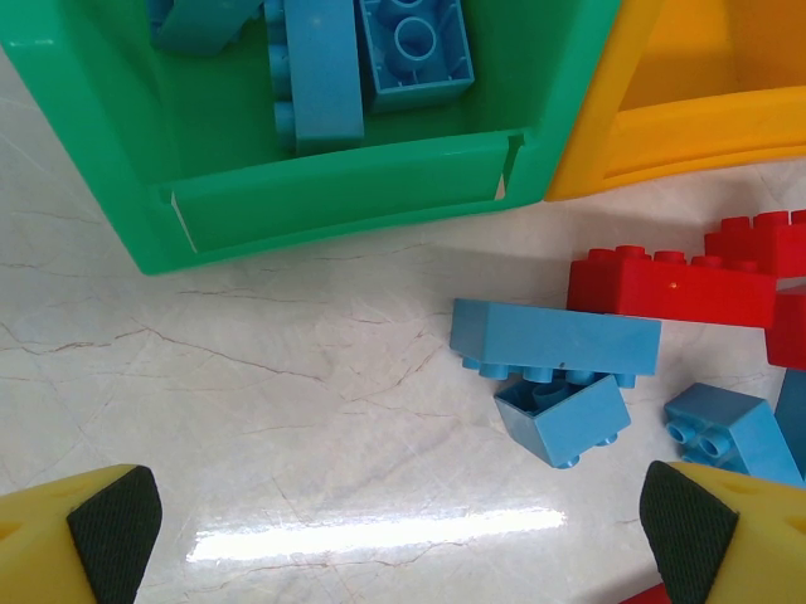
To center on the green bin at pixel [328, 201], the arm must translate left.
The remaining forward travel before the fingers are even with the green bin at pixel [328, 201] is 2.5 inches.
